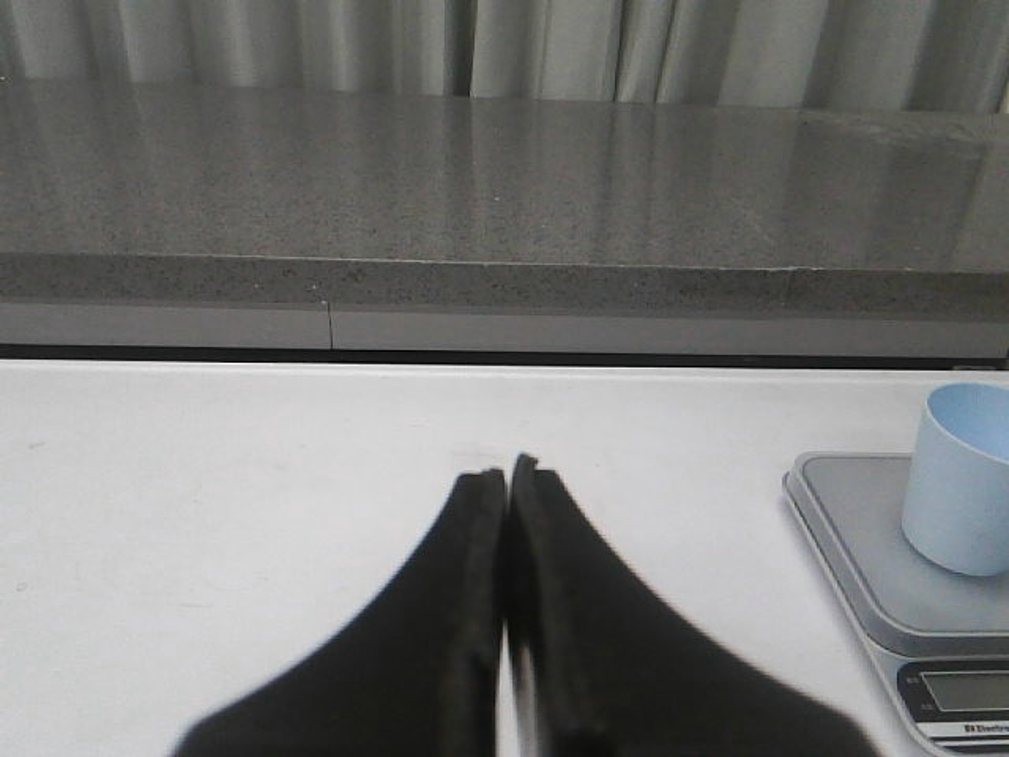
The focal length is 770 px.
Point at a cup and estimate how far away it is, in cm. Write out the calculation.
Position in the image: (954, 521)
Edge pixels: (955, 384), (955, 571)
Apparent size = 571 − 384 = 187 px
Real size ≈ 10.0 cm
Depth = focal length × real size ÷ apparent size = 770 × 10.0 ÷ 187 = 41.2 cm
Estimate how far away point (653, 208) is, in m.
0.740
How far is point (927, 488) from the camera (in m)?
0.414
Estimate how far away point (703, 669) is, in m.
0.067
